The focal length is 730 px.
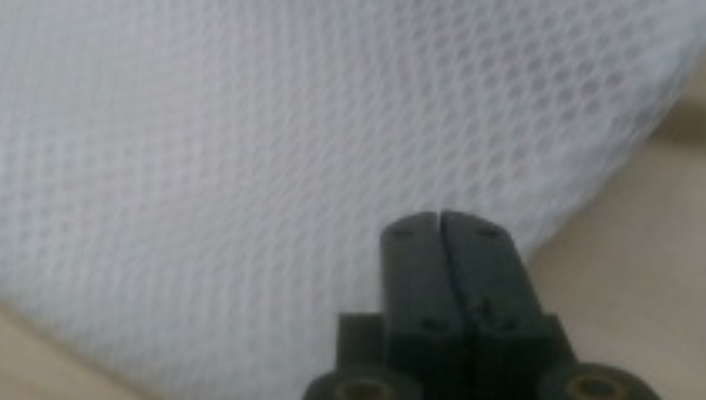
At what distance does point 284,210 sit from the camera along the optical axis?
5.50 inches

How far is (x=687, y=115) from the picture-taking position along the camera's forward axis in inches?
6.32

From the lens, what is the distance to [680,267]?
151mm

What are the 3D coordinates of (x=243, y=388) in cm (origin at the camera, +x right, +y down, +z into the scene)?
(-1.8, 3.2, 12.4)

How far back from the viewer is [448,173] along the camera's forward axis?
0.135 m

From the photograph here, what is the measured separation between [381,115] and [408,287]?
0.210 ft

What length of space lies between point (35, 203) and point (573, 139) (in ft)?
0.335

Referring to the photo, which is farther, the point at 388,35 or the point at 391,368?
the point at 388,35

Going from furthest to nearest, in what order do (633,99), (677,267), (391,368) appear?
(677,267), (633,99), (391,368)

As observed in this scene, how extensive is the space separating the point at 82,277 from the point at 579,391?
0.098 metres

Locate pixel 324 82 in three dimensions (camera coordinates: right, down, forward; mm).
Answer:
(-6, -24, 151)

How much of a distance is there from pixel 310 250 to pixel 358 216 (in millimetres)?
11

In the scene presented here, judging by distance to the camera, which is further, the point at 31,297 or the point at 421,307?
the point at 31,297

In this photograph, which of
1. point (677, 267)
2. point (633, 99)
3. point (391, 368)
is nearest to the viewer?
point (391, 368)

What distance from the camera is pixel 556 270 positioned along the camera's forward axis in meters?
0.153

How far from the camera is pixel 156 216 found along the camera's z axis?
0.466 ft

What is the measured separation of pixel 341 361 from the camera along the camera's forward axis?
0.082 m

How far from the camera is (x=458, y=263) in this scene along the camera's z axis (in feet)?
0.296

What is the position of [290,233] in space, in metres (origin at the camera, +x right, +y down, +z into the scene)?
(-0.011, 0.006, 0.136)

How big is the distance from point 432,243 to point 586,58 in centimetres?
5.6

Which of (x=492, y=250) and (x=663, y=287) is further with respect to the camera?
(x=663, y=287)

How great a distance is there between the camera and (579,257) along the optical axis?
0.507 ft

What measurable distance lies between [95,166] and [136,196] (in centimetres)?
1.1
